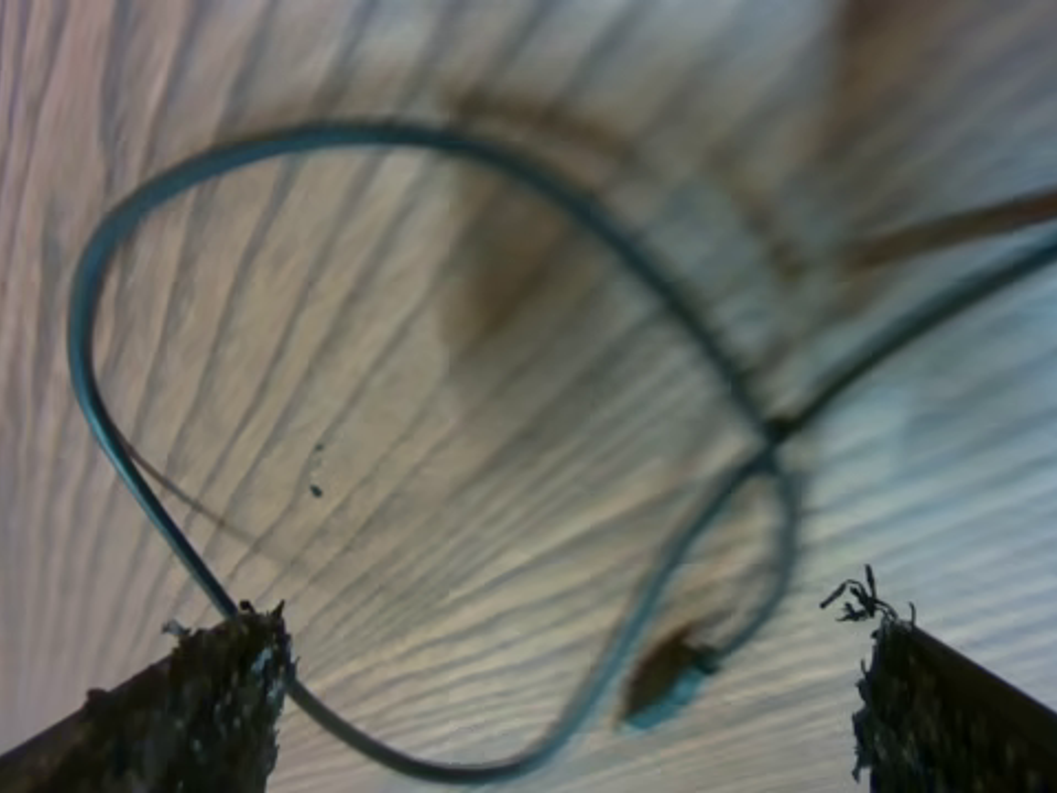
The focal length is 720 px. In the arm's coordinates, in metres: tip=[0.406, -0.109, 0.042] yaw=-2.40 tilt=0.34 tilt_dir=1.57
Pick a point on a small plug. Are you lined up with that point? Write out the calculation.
Small plug: pixel (670, 672)
Going straight down, the gripper lands at: (646, 421)
Error right in the image ≈ 0.011 m
Error up in the image ≈ -0.082 m
Image right, in the arm's axes = (cos(yaw), sin(yaw)) = (cos(-2.40), sin(-2.40)) = (-0.737, -0.675)
Image up, in the arm's axes = (-sin(yaw), cos(yaw)) = (0.675, -0.737)
Move = error right × image right + error up × image up = 0.011 × (-0.737, -0.675) + (-0.082) × (0.675, -0.737) = (-0.063, 0.053) m
Goal = tip + move = (0.406, -0.109) + (-0.063, 0.053) = (0.343, -0.056) m
Distance to move = √((-0.063)² + 0.053²) = 0.082 m
Lined up (within 0.02 m)? 0.082 ≥ 0.02, so no
